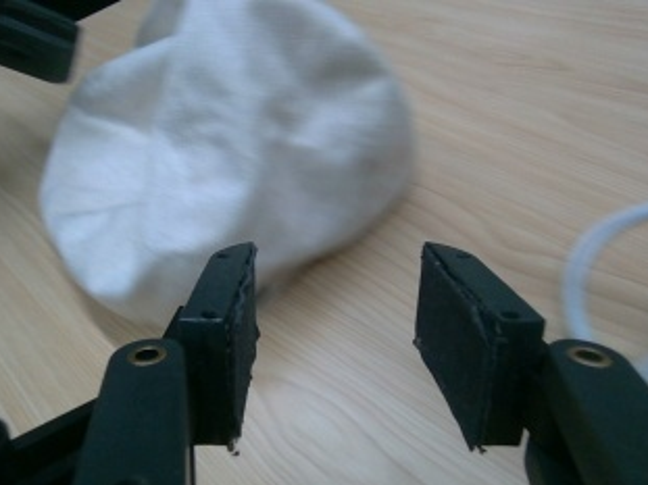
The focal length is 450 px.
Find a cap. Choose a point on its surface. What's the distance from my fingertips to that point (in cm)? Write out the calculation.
Where the fingertips would meet: at (335, 275), depth ≈ 11.2 cm
Cap: at (234, 146), depth ≈ 15.9 cm
Ahead = object depth - fingertip depth = 15.9 - 11.2 = 4.7 cm
Right of the fingertips ≈ -3.2 cm
Down from the fingertips ≈ -4.2 cm
Total distance = sqrt(ahead^2 + right^2 + down^2) = sqrt(4.7^2 + (-3.2)^2 + (-4.2)^2) = 7.1 cm
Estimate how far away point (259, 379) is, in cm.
18.4
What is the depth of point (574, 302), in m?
0.184
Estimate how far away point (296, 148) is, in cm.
16.8
